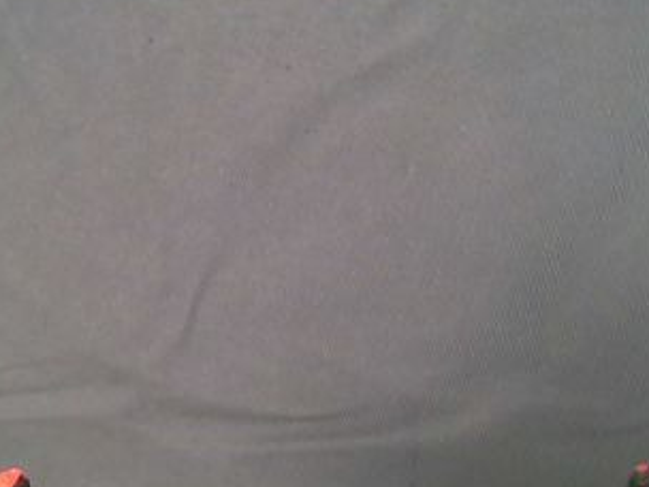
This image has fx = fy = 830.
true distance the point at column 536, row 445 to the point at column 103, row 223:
5 inches
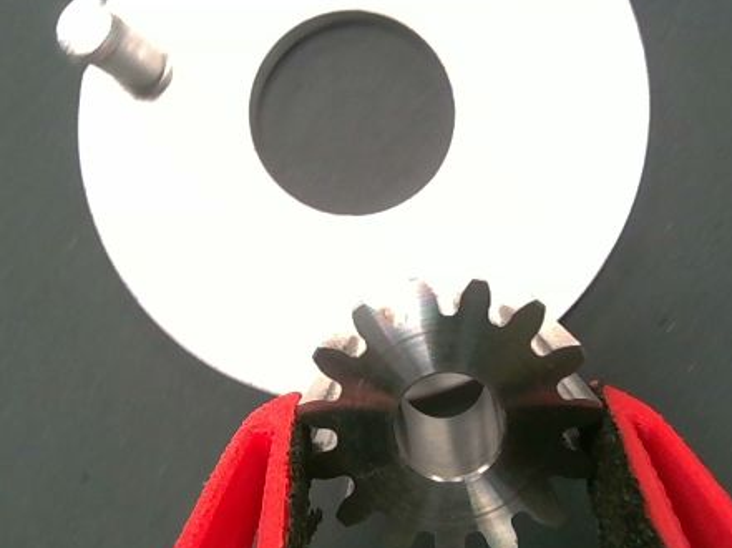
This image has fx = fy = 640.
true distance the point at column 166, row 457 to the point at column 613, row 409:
4 inches
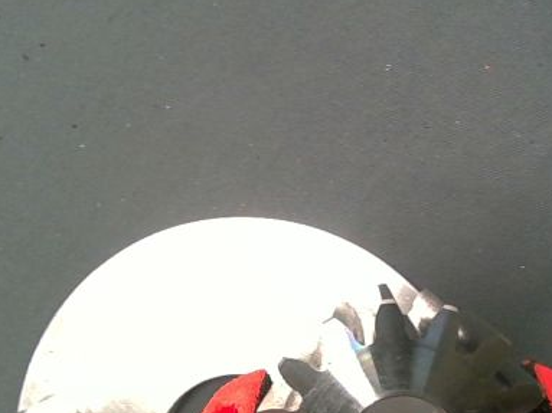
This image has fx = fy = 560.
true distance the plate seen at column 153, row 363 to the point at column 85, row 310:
1 inch
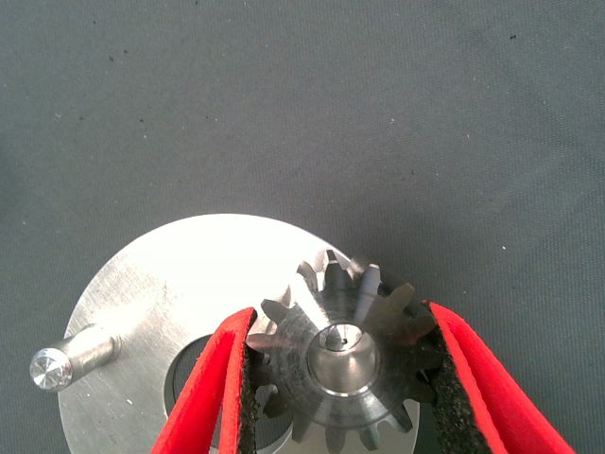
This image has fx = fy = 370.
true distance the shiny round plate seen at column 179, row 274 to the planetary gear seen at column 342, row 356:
3 inches
